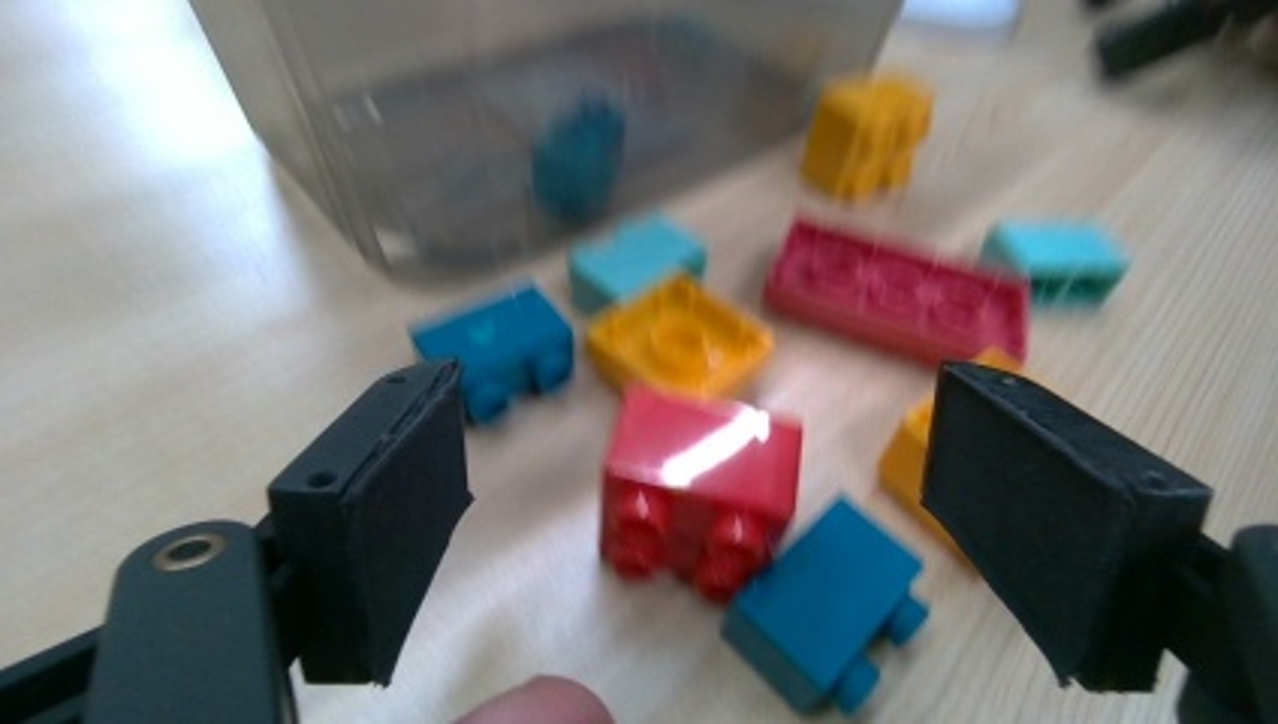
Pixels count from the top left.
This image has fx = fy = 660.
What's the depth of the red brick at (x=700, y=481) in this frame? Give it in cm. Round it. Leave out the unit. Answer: 11
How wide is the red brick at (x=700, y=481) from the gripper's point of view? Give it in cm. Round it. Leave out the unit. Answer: 3
